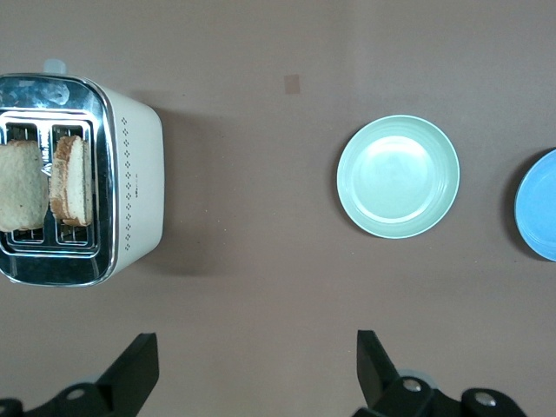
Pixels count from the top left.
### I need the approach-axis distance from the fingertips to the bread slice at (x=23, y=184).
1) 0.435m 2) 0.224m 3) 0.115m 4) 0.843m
2) 0.224m

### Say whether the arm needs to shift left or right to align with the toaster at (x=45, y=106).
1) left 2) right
1) left

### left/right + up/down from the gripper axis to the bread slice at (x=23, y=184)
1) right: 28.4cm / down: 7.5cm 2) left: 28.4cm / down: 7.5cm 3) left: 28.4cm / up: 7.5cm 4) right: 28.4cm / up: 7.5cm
3) left: 28.4cm / up: 7.5cm

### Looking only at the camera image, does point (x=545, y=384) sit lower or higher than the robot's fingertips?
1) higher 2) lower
2) lower

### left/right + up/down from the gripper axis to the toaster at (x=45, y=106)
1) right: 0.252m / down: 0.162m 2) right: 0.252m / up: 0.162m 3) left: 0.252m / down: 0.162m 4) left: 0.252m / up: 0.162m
4) left: 0.252m / up: 0.162m

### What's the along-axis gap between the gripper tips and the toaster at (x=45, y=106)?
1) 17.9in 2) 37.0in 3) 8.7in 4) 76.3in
3) 8.7in

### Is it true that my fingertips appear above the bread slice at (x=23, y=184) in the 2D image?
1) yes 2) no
2) no

